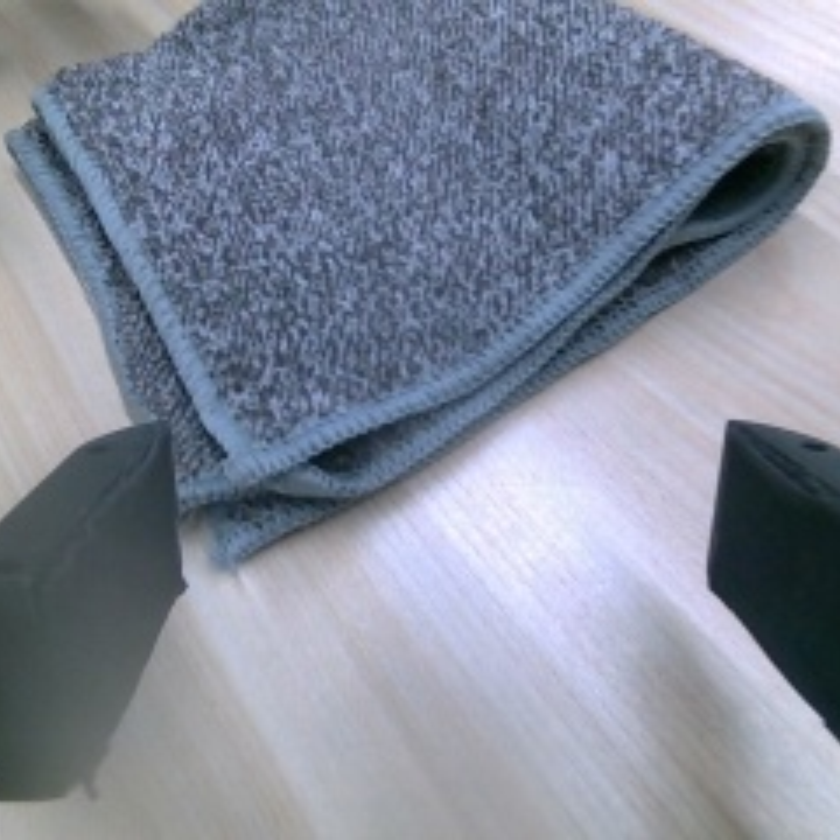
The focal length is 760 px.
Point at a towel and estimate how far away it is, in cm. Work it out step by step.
Location: (379, 197)
Opposite edges: (106, 337), (694, 43)
Size in pixels = √((694 − 106)² + (337 − 43)²) = 657 px
Physical size ≈ 14.2 cm
Distance from the camera = focal length × physical size ÷ size in pixels = 760 × 14.2 ÷ 657 = 16.4 cm
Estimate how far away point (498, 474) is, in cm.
14.3
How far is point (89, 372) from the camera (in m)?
0.17
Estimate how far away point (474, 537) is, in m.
0.14
